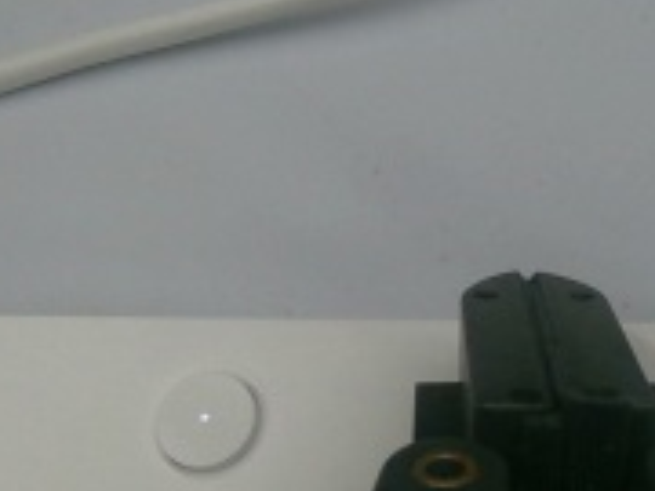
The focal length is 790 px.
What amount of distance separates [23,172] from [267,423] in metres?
0.10

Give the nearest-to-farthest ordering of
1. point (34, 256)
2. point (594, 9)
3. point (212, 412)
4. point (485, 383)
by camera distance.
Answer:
point (485, 383) < point (212, 412) < point (34, 256) < point (594, 9)

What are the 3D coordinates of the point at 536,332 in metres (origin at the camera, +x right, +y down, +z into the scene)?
(0.023, 0.010, 0.086)

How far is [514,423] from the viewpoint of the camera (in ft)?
0.23

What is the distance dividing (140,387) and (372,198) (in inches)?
2.83

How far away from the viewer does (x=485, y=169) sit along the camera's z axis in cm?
17.4

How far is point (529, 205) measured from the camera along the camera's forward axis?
16.8cm

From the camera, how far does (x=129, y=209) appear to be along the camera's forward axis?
17.9cm

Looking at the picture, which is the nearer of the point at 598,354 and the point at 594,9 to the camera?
the point at 598,354

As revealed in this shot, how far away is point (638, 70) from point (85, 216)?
0.431 ft

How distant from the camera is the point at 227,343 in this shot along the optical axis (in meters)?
0.12

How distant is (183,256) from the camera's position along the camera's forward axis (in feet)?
0.56

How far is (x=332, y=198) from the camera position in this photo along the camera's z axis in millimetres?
175

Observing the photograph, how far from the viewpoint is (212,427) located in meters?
0.12

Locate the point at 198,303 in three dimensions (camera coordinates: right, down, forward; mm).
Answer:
(-25, 12, 165)

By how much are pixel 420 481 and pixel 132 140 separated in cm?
14.0

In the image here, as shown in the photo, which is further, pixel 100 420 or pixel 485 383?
pixel 100 420

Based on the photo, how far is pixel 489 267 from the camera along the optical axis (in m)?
0.16

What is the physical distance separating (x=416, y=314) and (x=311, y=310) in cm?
2.1

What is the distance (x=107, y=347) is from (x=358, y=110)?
0.287 feet

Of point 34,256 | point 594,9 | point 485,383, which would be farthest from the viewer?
point 594,9

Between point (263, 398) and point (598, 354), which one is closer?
point (598, 354)

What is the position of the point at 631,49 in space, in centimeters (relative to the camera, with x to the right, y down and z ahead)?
(7.5, -4.8, 18.9)
